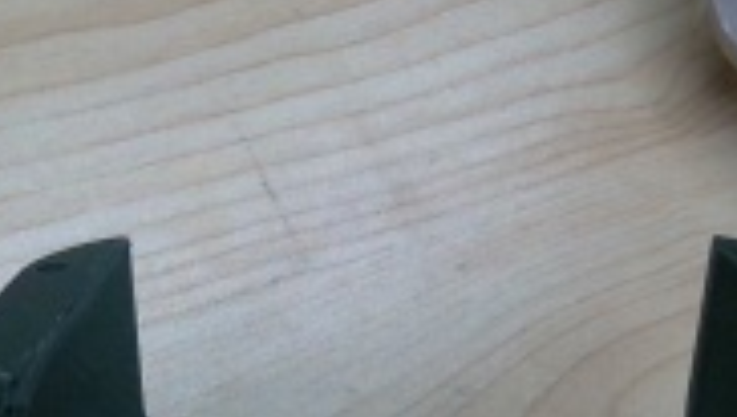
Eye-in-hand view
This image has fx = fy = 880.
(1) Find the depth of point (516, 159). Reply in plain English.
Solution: Point (516, 159) appears at a camera distance of 16.7 cm.
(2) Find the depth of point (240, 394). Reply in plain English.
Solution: Point (240, 394) appears at a camera distance of 13.6 cm.
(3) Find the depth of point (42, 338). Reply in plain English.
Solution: Point (42, 338) appears at a camera distance of 7.9 cm.
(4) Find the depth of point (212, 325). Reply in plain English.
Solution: Point (212, 325) appears at a camera distance of 14.2 cm.
